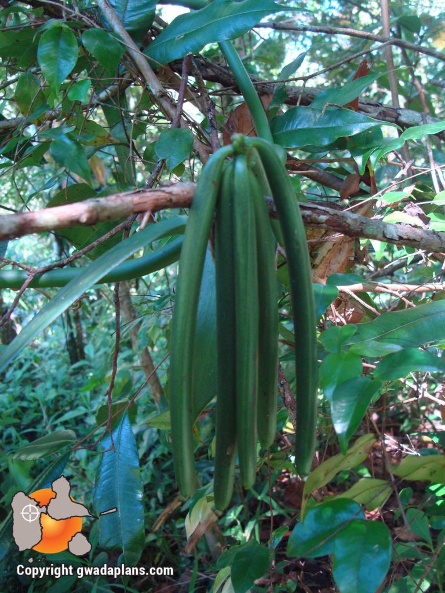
the long narrow leaf at (121, 494) broader than 2 cm
(A) Yes
(B) No
A
the green vanilla bean at (190, 316) broader than 2.6 cm
(A) Yes
(B) No
B
From the camera, how far is the green vanilla bean at (190, 316)?
(A) 19.7 cm
(B) 37.2 cm
B
Between the two, the green vanilla bean at (190, 316) and the long narrow leaf at (121, 494), which is the larger?
(A) the long narrow leaf
(B) the green vanilla bean
B
